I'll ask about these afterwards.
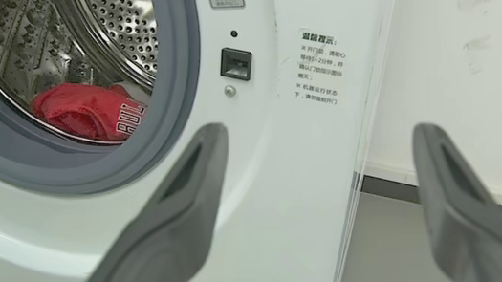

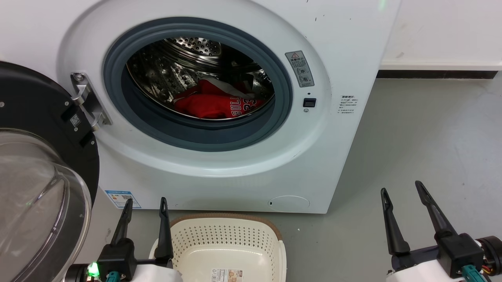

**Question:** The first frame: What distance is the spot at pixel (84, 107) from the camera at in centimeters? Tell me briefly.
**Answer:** About 52.2 cm.

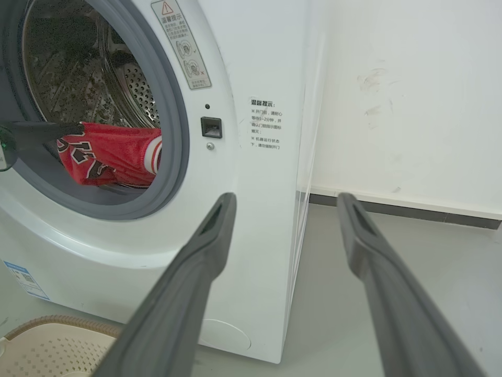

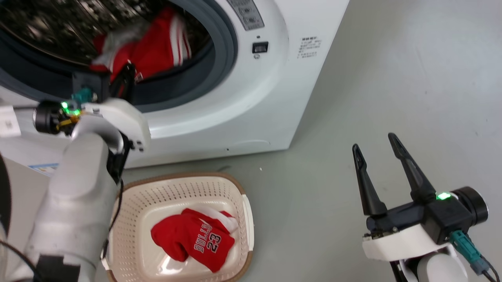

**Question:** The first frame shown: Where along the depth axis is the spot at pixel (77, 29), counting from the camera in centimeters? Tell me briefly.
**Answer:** Around 83.3 cm.

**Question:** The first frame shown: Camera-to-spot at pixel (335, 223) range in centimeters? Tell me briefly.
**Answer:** It's 35.9 cm away.

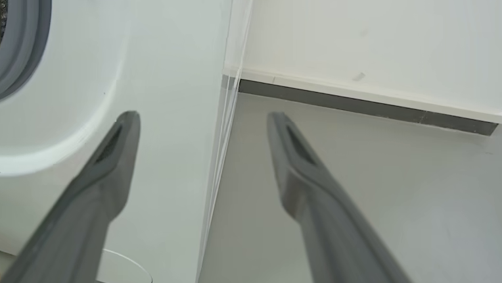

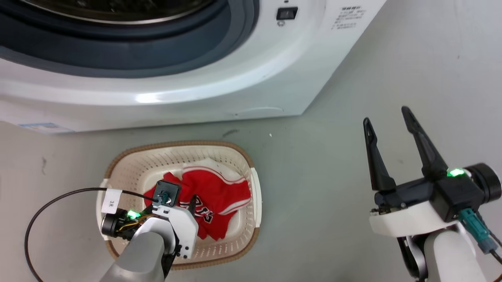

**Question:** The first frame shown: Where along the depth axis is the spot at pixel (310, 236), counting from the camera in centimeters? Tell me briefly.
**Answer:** It's 37.3 cm away.

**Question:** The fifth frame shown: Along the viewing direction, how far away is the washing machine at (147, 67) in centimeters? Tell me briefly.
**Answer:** The camera is 21.0 cm from the washing machine at (147, 67).

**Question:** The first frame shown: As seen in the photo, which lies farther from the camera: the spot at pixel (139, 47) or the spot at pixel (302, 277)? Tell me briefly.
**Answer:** Probably the spot at pixel (139, 47).

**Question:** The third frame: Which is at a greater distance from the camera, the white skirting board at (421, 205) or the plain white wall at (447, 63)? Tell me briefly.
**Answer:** The white skirting board is more distant.

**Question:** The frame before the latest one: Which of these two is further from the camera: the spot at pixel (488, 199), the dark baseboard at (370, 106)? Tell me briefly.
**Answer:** The dark baseboard at (370, 106), it's more distant.

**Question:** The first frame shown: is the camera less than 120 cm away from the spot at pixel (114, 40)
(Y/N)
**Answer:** Y

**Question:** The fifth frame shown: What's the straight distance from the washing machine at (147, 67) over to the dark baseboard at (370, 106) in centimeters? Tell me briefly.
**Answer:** Close to 81.7 cm.

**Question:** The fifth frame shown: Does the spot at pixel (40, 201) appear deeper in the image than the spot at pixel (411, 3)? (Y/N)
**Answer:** N

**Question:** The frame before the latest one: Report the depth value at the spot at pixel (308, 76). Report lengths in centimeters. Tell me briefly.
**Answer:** Looks like 88.9 cm.

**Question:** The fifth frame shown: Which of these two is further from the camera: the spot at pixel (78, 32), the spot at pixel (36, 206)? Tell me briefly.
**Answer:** The spot at pixel (36, 206) is farther.

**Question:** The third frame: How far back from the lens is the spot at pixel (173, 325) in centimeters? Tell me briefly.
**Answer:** It's roughly 6.4 cm from the lens.

